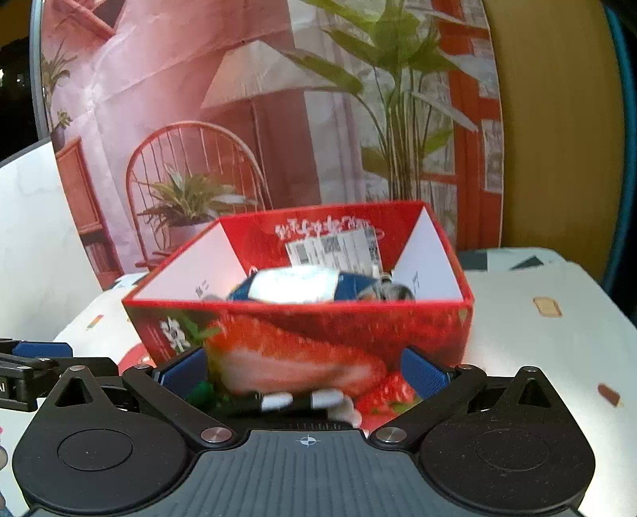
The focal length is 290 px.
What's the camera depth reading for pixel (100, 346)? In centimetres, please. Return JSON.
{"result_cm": 40.4}
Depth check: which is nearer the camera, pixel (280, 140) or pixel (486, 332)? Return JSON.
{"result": "pixel (486, 332)"}
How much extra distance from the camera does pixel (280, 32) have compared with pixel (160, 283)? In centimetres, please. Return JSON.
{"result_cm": 12.2}
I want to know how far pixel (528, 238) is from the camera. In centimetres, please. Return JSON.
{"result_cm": 50.0}
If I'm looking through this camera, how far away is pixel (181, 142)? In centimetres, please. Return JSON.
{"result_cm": 58.7}
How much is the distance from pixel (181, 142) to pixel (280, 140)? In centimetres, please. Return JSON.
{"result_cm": 23.3}
